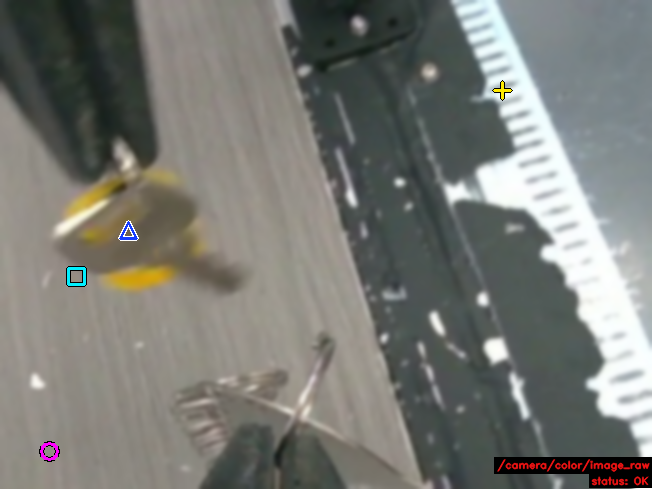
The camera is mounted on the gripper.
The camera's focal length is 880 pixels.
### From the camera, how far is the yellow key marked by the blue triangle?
153 mm.

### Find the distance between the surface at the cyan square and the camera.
514 mm.

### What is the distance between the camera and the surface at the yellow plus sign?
525 mm.

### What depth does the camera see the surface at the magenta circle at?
466 mm.

